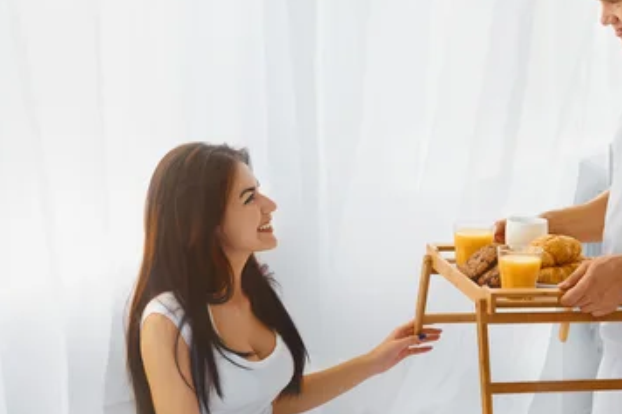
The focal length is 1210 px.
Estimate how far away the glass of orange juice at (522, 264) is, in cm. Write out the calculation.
Opposite edges: (497, 267), (541, 267)
Actual size ~ 6.7 cm
Size in pixels = 541 - 497 = 44 px
Distance from the camera = focal length * actual size / size in pixels = 1210 * 6.7 / 44 = 184.2 cm
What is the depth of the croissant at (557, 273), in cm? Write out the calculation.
Opposite edges: (539, 273), (580, 265)
Actual size ~ 6.7 cm
Size in pixels = sqrt((580 - 539)**2 + (273 - 265)**2) = 42 px
Distance from the camera = focal length * actual size / size in pixels = 1210 * 6.7 / 42 = 193.0 cm
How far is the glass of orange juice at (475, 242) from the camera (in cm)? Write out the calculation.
Opposite edges: (460, 224), (460, 267)
Actual size ~ 7.6 cm
Size in pixels = 267 - 224 = 43 px
Distance from the camera = focal length * actual size / size in pixels = 1210 * 7.6 / 43 = 213.9 cm
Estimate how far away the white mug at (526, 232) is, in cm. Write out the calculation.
Opposite edges: (504, 233), (548, 233)
Actual size ~ 7.3 cm
Size in pixels = 548 - 504 = 44 px
Distance from the camera = focal length * actual size / size in pixels = 1210 * 7.3 / 44 = 200.8 cm
